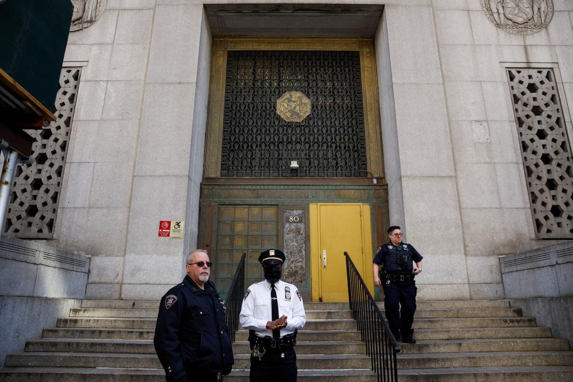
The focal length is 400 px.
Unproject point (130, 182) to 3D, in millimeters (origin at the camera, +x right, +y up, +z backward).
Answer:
(-3664, 201, -9492)

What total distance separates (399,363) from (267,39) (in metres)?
9.46

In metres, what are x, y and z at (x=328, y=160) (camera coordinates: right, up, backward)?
(1.11, 0.80, -10.69)

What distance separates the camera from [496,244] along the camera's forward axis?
909cm

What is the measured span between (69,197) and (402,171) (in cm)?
779

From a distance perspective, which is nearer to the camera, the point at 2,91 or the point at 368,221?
the point at 2,91

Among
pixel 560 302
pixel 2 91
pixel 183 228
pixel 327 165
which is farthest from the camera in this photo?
pixel 327 165

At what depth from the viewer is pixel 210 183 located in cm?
1039

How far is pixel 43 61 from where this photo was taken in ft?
14.0

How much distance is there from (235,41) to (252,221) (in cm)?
545

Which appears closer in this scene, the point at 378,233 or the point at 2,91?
the point at 2,91

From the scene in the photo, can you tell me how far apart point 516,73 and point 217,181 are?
8.23m

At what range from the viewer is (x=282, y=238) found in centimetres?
994

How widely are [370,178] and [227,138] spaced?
394 centimetres

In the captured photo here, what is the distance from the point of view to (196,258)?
3439 mm

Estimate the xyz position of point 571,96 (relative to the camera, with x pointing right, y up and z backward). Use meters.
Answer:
(7.19, 2.39, -10.19)

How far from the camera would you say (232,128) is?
11.0 metres

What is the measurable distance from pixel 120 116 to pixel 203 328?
8126 mm

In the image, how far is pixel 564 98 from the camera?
1018 centimetres

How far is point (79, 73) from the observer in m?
10.5

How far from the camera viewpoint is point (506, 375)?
538cm

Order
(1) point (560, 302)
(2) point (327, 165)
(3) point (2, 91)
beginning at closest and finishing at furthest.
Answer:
(3) point (2, 91)
(1) point (560, 302)
(2) point (327, 165)

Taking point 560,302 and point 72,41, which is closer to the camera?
point 560,302
